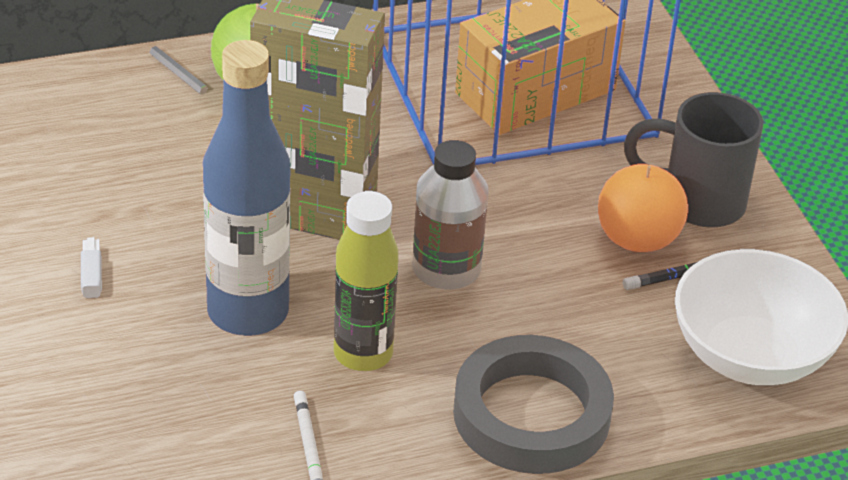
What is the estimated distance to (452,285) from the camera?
1.535 metres

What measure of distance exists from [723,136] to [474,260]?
0.779 feet

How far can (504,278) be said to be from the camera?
1549mm

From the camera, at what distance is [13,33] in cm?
195.5

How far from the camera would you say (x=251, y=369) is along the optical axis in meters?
1.466

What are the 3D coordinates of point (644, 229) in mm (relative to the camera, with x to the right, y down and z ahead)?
(164, -8, 1539)

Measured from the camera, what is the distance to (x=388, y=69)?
1731 millimetres

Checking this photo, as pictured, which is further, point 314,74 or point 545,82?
point 545,82

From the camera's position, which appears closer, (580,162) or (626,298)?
(626,298)

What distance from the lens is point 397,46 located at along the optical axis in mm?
1756

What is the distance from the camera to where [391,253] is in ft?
4.626

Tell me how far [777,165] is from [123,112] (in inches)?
59.33

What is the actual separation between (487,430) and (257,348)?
0.188 meters

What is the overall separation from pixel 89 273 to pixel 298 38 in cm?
23.4

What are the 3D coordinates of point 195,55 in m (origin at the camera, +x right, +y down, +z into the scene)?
(-0.191, -0.154, 1.732)

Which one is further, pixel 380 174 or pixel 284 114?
pixel 380 174

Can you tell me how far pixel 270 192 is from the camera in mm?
1407
